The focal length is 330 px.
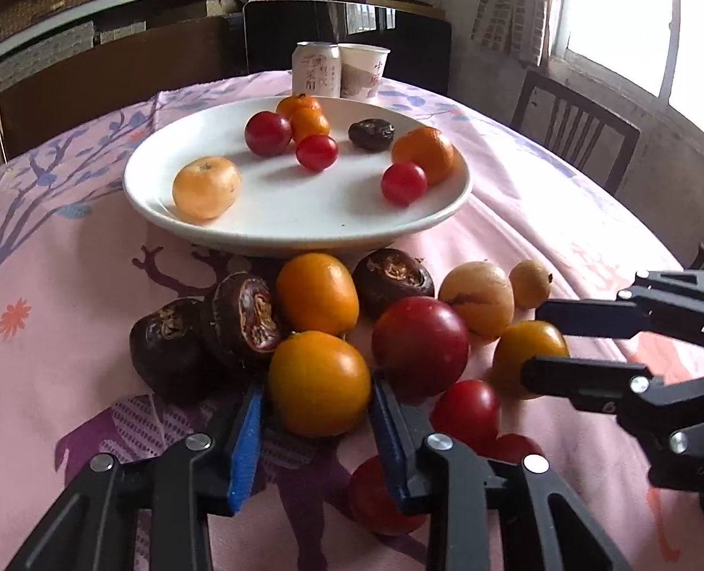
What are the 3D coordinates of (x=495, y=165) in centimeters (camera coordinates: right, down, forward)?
(15.1, -12.4, 30.1)

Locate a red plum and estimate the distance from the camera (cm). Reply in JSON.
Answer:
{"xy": [420, 344], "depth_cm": 11.3}

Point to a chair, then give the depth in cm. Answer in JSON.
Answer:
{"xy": [574, 132], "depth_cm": 66.0}

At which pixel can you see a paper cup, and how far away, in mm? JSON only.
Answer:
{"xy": [364, 71], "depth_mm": 371}

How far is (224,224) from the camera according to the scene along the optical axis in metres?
0.18

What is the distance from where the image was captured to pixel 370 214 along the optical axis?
0.21 metres

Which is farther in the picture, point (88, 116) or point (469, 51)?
point (469, 51)

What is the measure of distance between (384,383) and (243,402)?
0.05m

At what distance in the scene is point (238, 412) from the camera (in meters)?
0.09

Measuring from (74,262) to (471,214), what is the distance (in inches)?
11.28

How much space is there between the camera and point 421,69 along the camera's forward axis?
1204 millimetres

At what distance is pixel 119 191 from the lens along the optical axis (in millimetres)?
220

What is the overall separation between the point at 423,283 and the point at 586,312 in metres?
0.08

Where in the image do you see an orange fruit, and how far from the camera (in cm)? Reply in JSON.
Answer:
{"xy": [319, 382], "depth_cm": 10.0}

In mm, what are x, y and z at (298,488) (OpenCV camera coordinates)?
(-18, 75, 102)

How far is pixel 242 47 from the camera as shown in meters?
0.85

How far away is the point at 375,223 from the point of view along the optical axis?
0.20 meters

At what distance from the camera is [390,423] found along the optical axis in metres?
0.09

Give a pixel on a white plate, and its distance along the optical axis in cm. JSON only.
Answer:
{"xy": [271, 217], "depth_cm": 19.6}

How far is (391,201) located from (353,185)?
1.36 inches

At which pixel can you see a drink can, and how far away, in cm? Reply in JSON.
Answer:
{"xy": [316, 68], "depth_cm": 34.2}

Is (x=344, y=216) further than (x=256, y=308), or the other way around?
(x=344, y=216)

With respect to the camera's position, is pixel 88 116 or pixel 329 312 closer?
pixel 329 312
